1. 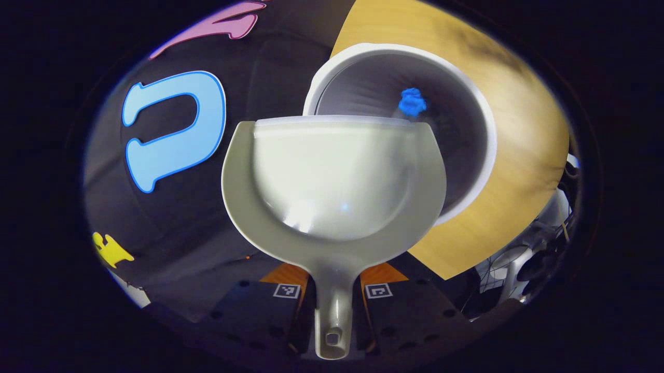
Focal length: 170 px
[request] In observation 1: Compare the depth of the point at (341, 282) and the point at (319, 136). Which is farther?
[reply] My answer is the point at (319, 136).
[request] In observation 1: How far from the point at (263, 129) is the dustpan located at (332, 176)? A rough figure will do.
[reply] Straight line: 8 cm.
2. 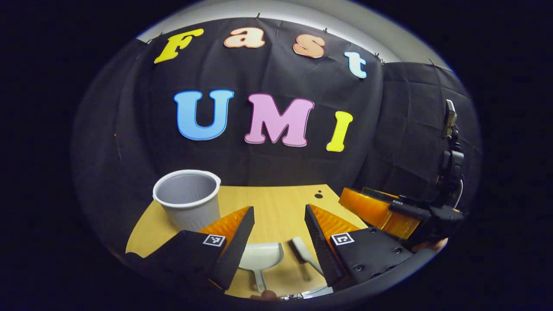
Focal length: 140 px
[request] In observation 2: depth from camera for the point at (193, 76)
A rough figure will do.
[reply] Roughly 32 cm from the viewpoint.
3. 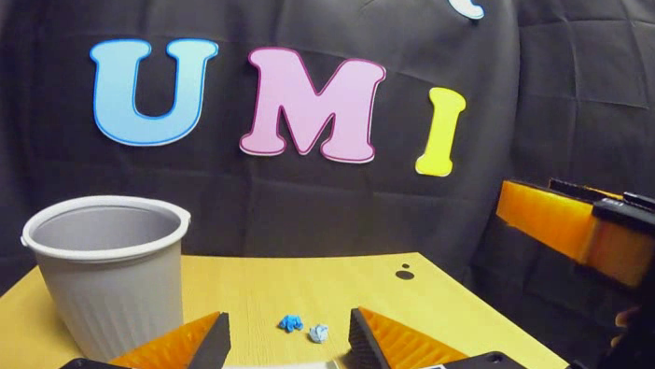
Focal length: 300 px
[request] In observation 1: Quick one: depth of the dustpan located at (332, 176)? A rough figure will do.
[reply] Approximately 13 cm.
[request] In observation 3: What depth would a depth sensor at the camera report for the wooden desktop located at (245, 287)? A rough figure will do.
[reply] Roughly 58 cm.
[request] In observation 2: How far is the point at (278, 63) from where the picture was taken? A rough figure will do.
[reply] 36 cm from the camera.
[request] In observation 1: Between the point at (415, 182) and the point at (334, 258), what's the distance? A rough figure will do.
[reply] Around 10 cm.
